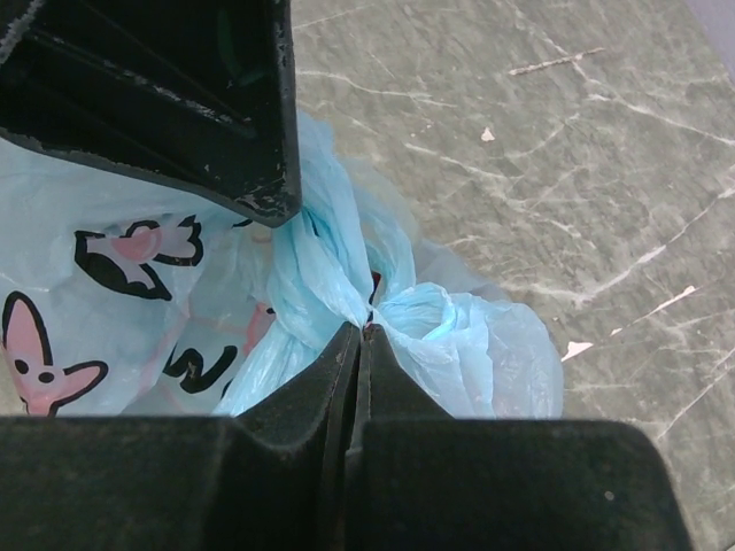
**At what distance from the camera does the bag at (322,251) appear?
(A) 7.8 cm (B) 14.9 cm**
B

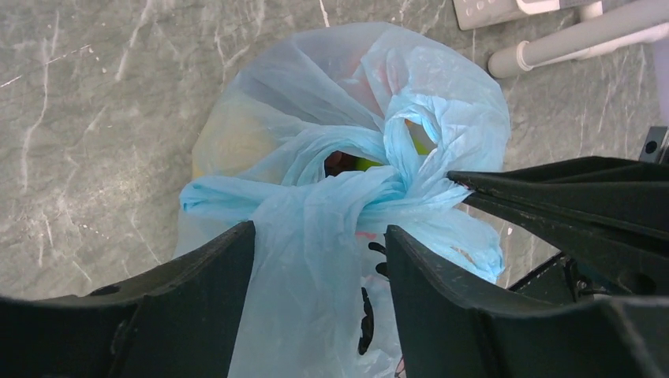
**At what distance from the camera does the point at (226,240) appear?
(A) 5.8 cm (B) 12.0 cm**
B

